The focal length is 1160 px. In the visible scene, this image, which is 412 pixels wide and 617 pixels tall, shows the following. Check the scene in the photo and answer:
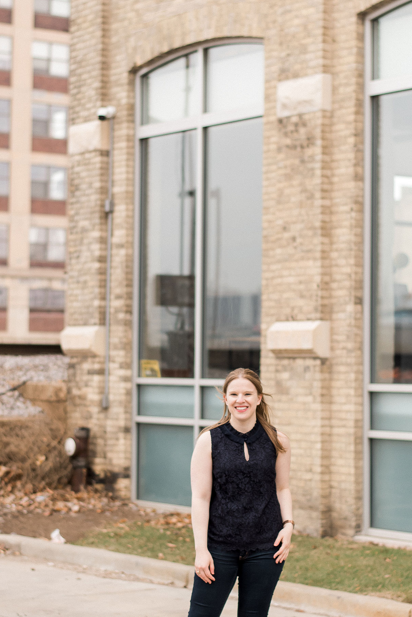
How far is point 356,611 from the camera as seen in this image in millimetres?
8779

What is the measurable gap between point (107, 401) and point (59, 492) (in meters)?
1.31

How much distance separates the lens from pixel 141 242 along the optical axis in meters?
15.0

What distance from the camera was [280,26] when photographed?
42.0ft

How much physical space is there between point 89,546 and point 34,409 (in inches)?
212

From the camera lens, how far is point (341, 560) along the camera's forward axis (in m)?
10.6

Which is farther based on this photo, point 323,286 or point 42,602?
point 323,286

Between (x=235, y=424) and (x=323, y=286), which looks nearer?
(x=235, y=424)

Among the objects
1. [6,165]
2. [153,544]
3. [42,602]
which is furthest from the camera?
[6,165]

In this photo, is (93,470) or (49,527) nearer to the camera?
(49,527)

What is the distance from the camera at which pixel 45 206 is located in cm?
6068

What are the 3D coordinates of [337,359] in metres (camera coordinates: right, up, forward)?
(1.39, -0.54, 12.19)

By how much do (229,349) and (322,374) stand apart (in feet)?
6.07

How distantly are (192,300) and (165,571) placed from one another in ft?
15.2

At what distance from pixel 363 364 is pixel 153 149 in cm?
451

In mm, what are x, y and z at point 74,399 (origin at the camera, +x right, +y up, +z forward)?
(-1759, -1213, 15525)

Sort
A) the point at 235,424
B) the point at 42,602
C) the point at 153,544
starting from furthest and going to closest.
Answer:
the point at 153,544 > the point at 42,602 > the point at 235,424

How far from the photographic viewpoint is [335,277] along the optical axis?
12.3m

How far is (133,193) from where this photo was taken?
49.3 feet

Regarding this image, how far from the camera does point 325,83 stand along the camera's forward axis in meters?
12.3

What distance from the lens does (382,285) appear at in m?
12.2

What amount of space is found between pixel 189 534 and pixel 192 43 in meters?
5.87

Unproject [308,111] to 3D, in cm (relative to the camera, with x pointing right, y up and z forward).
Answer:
(109, 210, 1245)
